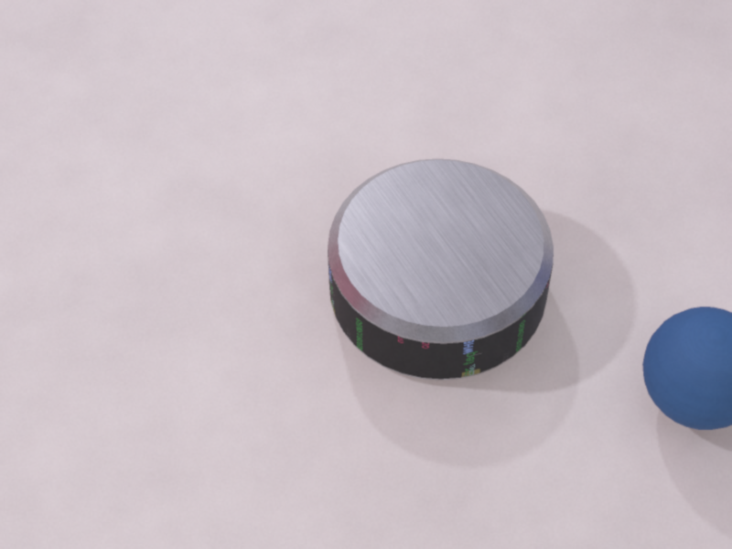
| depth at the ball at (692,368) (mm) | 504 |
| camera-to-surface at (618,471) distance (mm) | 526 |
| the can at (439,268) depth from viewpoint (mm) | 535 |
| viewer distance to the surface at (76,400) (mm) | 544 |
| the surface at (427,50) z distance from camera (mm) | 645 |
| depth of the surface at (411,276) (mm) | 533 |
